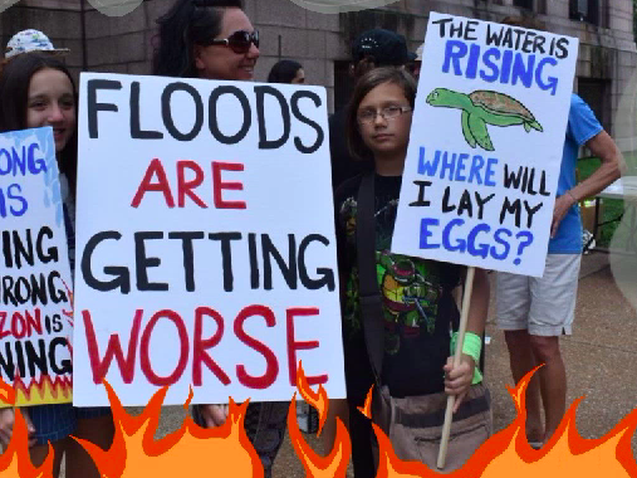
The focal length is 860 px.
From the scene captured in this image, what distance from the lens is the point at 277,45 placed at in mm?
10571

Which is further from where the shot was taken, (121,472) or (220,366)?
(220,366)

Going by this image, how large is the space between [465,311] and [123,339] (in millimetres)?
986

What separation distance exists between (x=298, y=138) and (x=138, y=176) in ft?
1.35

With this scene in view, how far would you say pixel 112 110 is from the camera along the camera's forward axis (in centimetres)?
203

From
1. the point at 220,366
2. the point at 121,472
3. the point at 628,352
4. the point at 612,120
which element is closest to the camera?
the point at 121,472

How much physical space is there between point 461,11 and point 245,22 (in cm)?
1218

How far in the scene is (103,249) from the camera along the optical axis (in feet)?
6.57

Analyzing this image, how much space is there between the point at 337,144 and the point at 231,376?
3.71 ft

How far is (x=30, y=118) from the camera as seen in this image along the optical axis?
226 centimetres

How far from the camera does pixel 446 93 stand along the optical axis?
8.22ft

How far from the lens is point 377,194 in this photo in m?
2.61

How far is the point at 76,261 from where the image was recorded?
198cm

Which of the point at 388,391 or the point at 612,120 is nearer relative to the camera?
the point at 388,391

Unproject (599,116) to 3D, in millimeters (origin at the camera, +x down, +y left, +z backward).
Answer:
(-2973, -6814, -21096)

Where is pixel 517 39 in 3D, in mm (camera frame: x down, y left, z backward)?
(-612, -609, -2658)

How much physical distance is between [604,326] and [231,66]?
4434 mm

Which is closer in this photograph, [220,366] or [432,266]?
[220,366]

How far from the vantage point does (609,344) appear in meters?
5.78

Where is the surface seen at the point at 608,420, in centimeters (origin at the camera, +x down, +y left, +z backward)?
(91, -146, -443)

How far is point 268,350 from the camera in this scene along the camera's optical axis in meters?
2.08

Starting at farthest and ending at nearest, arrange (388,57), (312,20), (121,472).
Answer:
(312,20), (388,57), (121,472)

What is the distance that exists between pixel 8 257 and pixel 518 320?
2427mm
